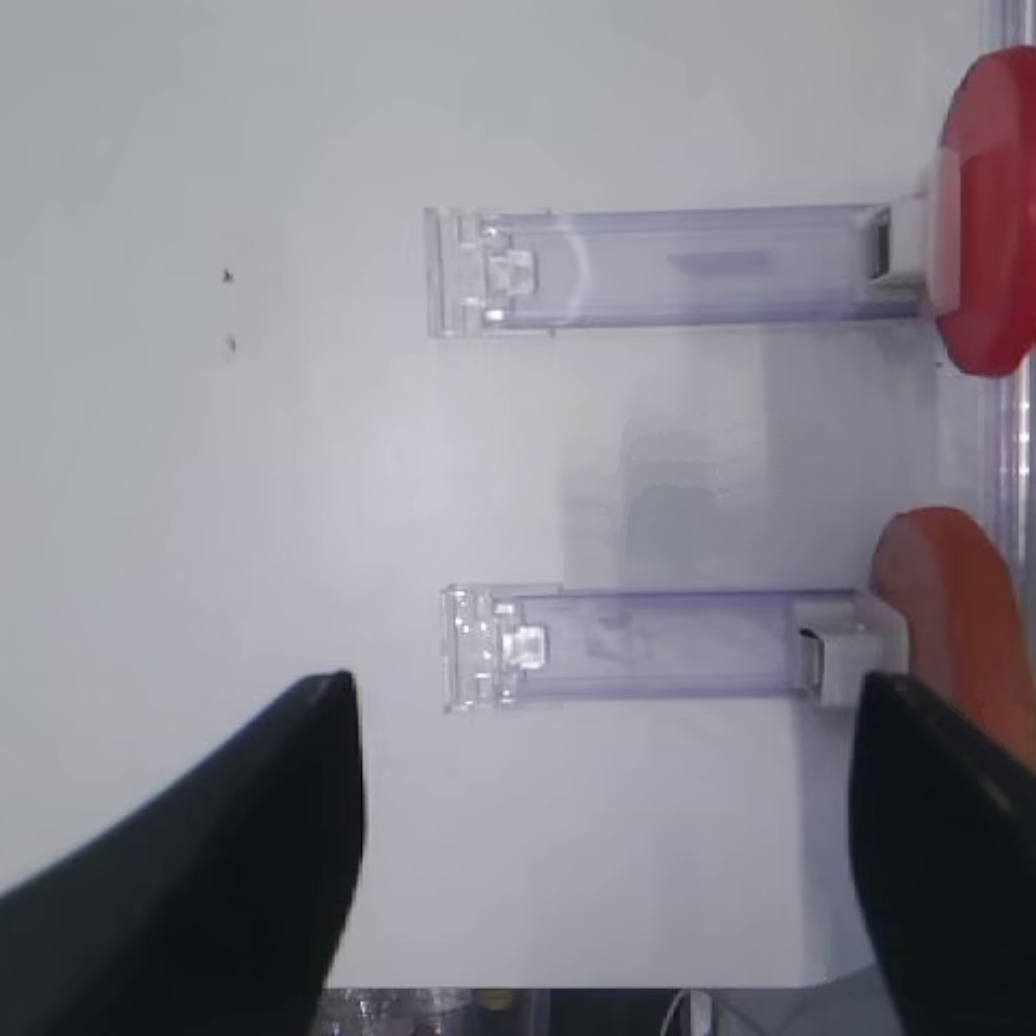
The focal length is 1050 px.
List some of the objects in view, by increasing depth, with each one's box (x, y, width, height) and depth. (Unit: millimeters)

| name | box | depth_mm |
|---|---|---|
| clear plastic slider | [425, 205, 499, 134] | 320 |
| clear plastic slider | [442, 585, 467, 125] | 329 |

